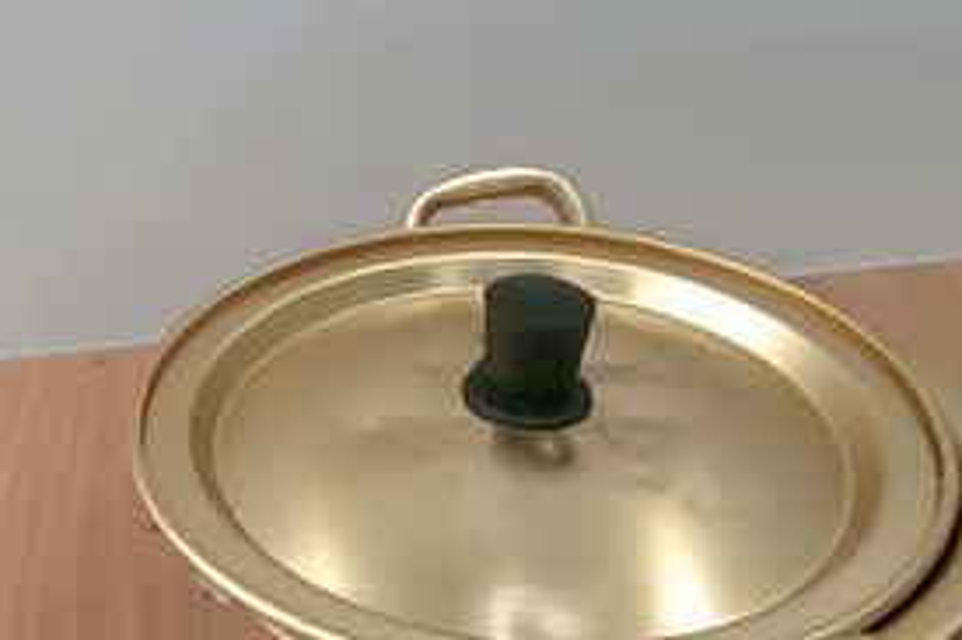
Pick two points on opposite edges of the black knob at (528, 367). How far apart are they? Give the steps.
Physical size ≈ 3.3 cm
Opposite edges: (526, 432), (532, 274)
Size in pixels = √((532 − 526)² + (432 − 274)²) = 158 px
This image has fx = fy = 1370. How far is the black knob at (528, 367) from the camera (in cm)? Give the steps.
Depth = focal length × physical size / size in pixels = 1370 × 3.3 / 158 = 28.6 cm
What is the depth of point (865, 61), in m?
0.46
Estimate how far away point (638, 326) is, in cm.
32.8
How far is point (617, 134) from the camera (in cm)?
47.3
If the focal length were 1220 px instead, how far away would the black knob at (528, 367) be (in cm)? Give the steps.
Depth = focal length × physical size / size in pixels = 1220 × 3.3 / 158 = 25.5 cm
